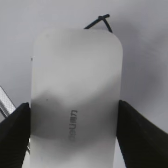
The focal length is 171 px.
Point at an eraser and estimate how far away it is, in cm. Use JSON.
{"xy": [76, 87], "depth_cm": 10.9}
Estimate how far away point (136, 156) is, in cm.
8.7
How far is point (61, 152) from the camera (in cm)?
11.1
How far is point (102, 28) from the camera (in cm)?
22.5
